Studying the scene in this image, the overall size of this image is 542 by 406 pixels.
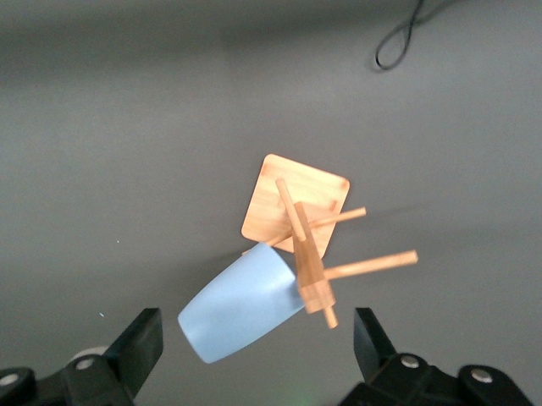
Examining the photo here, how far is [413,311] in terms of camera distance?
25.59 inches

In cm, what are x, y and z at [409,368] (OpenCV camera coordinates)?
(4.2, 5.1, 10.1)

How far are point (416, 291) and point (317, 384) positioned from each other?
28.3 cm

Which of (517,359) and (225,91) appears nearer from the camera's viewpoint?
(225,91)

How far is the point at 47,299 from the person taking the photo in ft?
2.135

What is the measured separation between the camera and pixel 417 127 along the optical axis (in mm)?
583

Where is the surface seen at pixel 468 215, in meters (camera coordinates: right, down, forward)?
(0.367, 0.021, 0.613)

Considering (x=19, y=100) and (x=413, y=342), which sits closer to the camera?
(x=19, y=100)

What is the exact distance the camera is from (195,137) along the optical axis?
0.590 meters

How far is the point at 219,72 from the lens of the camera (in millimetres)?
569

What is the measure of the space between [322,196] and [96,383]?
0.526 metres

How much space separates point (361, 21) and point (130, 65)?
0.404m

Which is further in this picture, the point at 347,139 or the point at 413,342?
the point at 413,342

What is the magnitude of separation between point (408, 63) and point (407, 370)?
0.582 m

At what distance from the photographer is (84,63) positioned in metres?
0.568

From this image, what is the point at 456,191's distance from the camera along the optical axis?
0.605 metres

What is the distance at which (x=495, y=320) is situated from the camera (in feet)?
2.139
